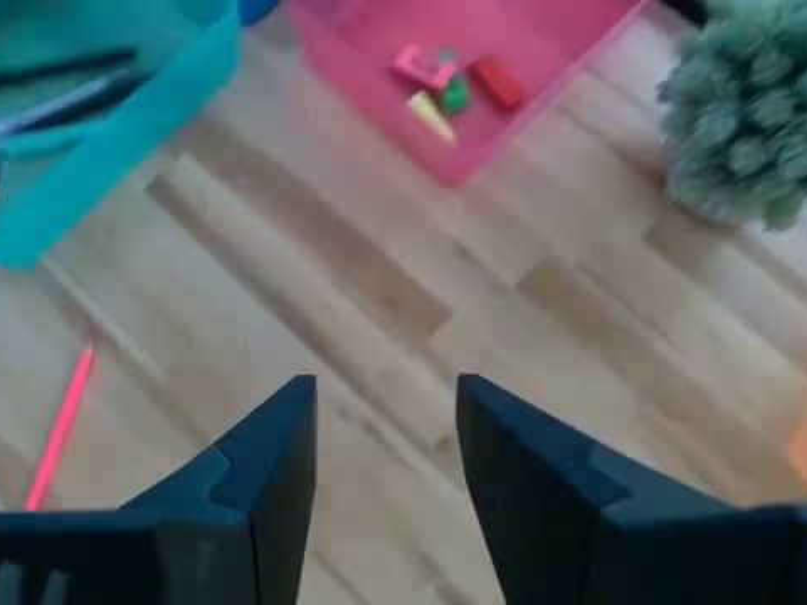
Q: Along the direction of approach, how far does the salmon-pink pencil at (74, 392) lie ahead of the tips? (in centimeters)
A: ~22.7 centimeters.
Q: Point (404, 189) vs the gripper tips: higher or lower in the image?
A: Higher.
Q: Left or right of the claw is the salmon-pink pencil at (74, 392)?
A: Left.
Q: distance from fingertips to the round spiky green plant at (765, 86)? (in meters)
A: ~0.332 meters.
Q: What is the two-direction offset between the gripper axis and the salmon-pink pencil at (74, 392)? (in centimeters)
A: Left: 19.2 centimeters, down: 12.9 centimeters.
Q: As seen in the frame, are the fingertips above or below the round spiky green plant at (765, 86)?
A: Below.
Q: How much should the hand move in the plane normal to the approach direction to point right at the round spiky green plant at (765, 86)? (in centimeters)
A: Right: 22.8 centimeters, up: 6.4 centimeters.
